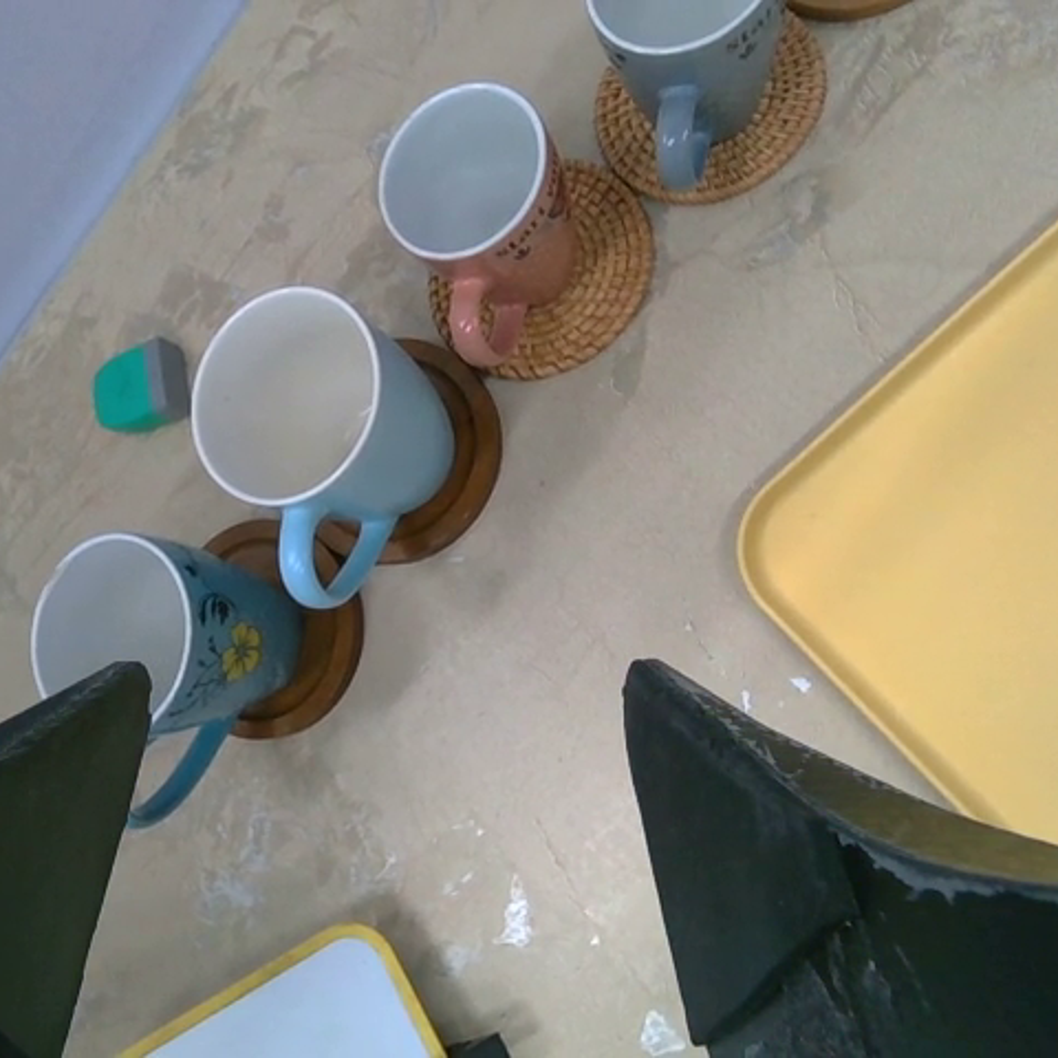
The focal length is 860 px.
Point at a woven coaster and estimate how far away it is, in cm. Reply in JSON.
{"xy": [569, 329], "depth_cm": 38.7}
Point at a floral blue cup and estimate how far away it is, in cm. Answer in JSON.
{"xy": [217, 633], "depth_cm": 33.1}
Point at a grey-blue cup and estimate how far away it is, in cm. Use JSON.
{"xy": [693, 60], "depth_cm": 29.6}
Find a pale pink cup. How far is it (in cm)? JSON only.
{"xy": [472, 197], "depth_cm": 36.1}
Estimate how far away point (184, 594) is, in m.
0.321
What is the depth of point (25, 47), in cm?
45.8
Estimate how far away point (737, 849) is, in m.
0.097
